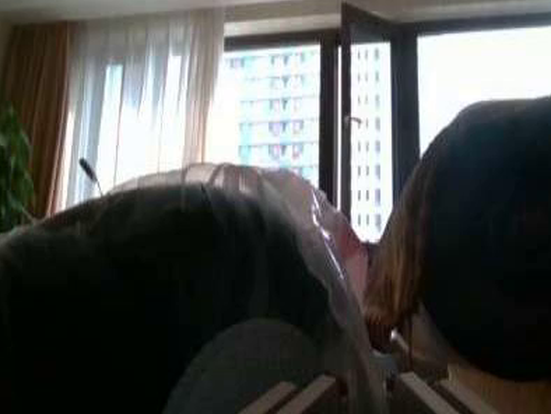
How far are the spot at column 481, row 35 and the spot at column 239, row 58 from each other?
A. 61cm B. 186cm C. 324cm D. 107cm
B. 186cm
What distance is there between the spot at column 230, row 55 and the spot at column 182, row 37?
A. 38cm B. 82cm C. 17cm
A. 38cm
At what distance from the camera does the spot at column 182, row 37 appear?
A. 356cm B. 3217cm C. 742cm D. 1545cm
A. 356cm
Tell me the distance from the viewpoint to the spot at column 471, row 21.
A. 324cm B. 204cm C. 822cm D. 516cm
A. 324cm
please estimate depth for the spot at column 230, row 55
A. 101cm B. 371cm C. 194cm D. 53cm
B. 371cm
